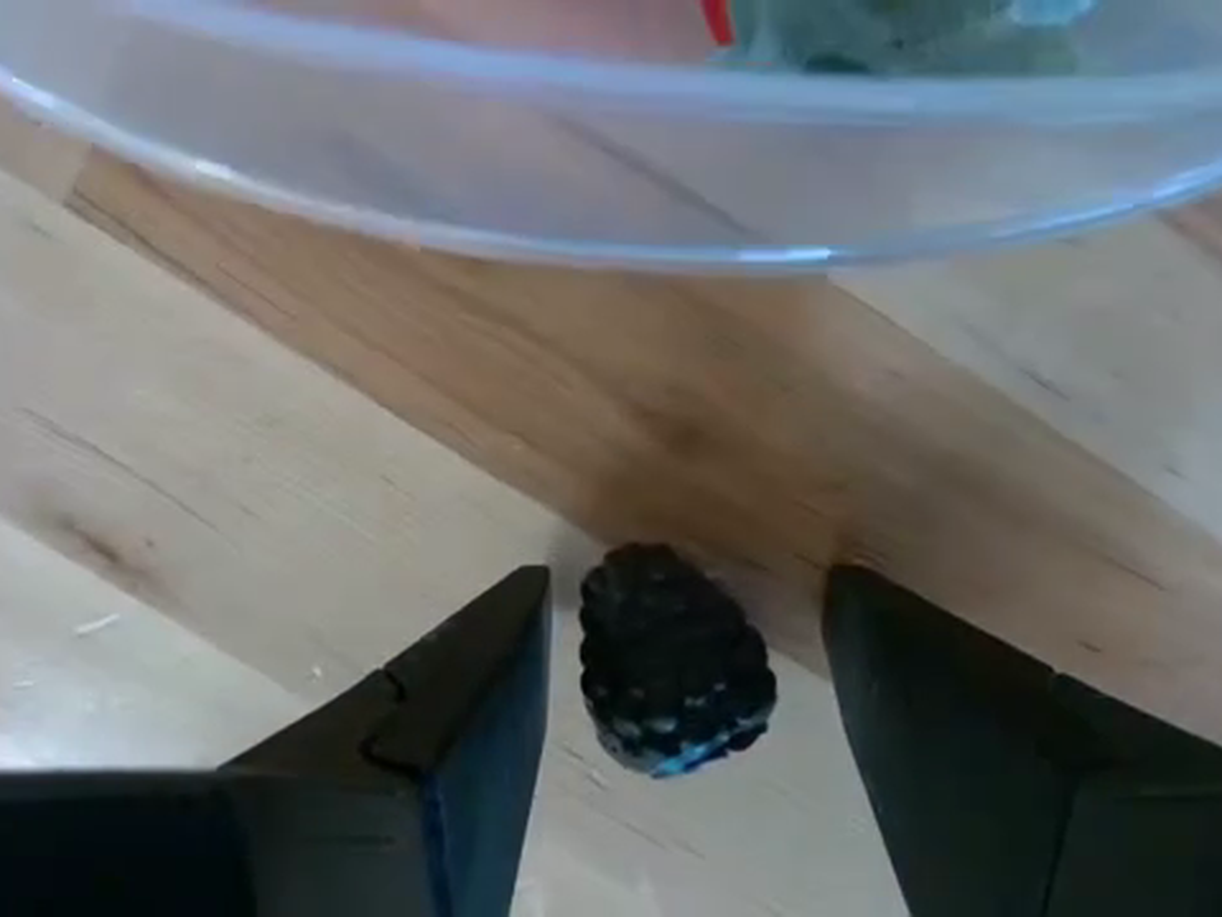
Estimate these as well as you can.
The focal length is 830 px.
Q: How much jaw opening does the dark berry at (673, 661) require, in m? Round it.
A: 0.02 meters.
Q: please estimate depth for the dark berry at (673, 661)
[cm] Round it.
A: 9 centimeters.
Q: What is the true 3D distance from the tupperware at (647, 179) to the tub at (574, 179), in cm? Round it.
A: 1 centimeter.
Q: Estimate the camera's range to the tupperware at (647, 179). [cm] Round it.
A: 10 centimeters.
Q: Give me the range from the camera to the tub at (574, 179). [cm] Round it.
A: 10 centimeters.
